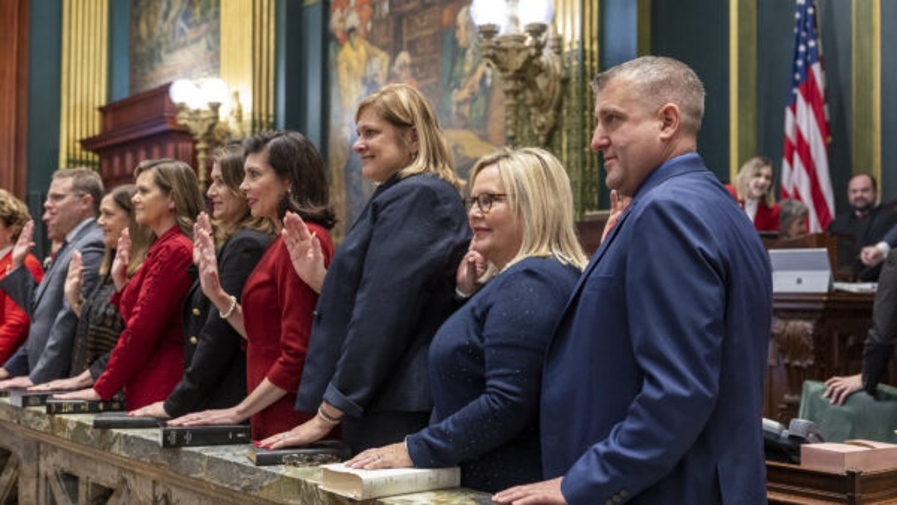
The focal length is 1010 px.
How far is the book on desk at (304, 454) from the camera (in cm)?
263.5
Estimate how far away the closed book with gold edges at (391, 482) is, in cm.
218.9
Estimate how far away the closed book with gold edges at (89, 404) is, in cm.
382.8
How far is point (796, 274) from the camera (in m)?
5.777
